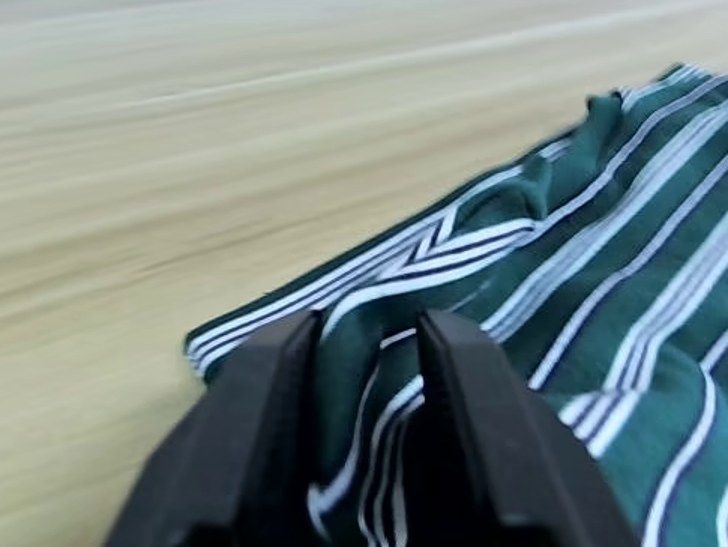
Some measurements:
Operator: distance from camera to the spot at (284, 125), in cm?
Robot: That's 19.3 cm.
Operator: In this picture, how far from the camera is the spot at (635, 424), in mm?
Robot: Estimated at 130 mm.
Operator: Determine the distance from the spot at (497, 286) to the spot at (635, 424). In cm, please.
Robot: Roughly 5.4 cm.
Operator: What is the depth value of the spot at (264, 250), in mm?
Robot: Its depth is about 151 mm.
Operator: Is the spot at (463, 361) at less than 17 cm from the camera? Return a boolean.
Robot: true
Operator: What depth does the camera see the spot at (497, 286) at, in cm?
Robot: Depth: 15.1 cm.
